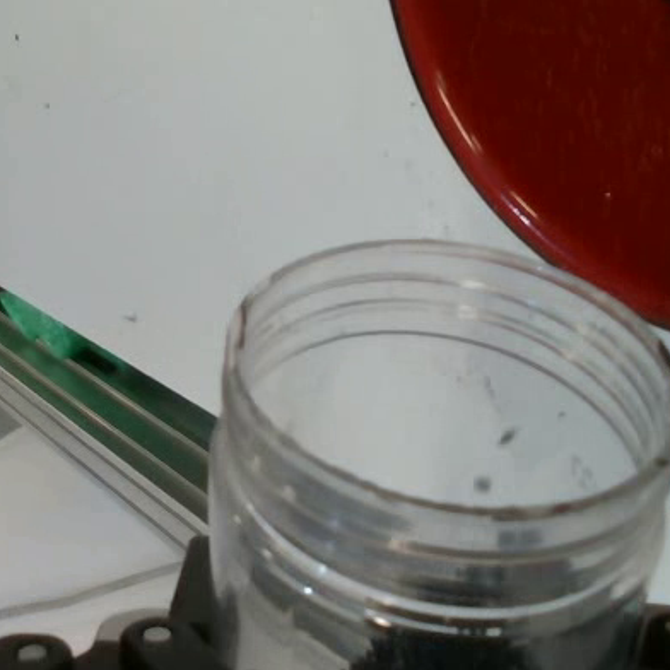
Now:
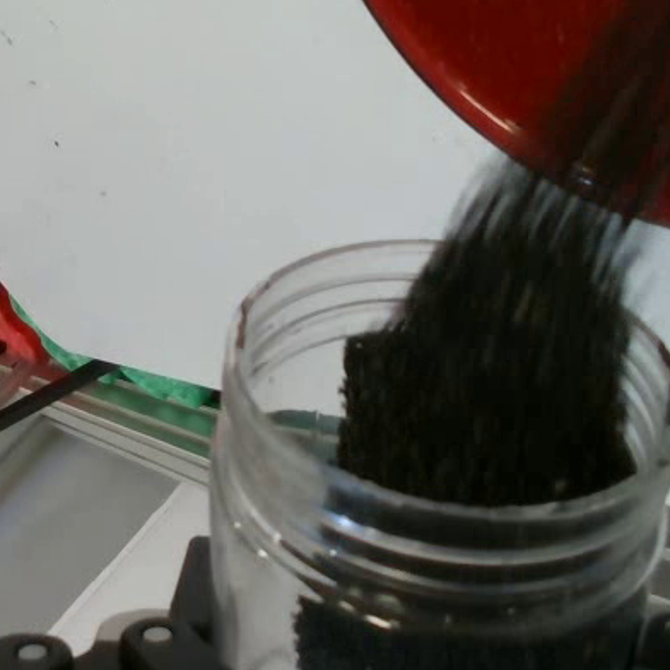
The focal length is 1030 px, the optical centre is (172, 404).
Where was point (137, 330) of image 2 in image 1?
[34, 260]
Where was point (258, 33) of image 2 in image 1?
out of view
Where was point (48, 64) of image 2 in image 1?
out of view
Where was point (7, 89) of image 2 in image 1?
out of view
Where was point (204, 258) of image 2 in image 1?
[129, 209]
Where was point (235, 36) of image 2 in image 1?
out of view
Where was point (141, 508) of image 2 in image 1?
out of view
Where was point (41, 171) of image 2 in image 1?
out of view
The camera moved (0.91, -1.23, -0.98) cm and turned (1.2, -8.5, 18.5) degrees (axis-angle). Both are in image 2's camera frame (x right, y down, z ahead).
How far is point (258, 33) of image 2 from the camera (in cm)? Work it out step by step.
Match in image 1: out of view, so can't triangulate
Estimated depth ≈ 36.4 cm
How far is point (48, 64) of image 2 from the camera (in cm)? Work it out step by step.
Match in image 1: out of view, so can't triangulate
Estimated depth ≈ 48.5 cm
